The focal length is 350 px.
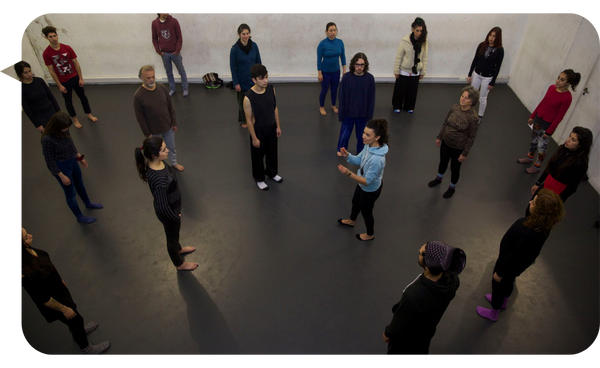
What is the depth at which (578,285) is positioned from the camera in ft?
12.2

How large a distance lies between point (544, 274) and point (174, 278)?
4.06m

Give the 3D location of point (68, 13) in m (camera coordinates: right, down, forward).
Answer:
(-4.97, -3.66, 7.56)

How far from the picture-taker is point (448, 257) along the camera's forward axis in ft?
7.17

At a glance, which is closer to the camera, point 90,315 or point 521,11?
point 90,315

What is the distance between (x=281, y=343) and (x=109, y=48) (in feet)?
25.6

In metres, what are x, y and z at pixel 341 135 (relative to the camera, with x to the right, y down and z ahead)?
(0.64, -0.75, 5.45)

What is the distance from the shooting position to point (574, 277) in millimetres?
3811

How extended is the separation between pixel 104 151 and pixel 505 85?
332 inches

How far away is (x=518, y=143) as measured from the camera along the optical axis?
19.8ft

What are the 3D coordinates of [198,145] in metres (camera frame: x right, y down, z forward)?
(-1.76, -0.67, 6.11)

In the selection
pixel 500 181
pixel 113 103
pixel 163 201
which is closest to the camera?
pixel 163 201

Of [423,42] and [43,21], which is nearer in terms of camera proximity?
[423,42]

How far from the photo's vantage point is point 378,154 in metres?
3.49

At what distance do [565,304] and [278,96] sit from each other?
613cm

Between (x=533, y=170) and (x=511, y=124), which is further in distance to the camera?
(x=511, y=124)

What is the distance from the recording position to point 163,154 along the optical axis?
3.19 m

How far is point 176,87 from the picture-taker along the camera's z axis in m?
8.17

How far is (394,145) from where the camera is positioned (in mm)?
6035

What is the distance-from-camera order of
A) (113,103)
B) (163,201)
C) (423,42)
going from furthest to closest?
(113,103) → (423,42) → (163,201)

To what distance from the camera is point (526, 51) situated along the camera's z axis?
7.36 metres

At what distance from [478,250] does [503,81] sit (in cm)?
567

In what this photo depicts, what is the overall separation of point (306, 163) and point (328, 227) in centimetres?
151
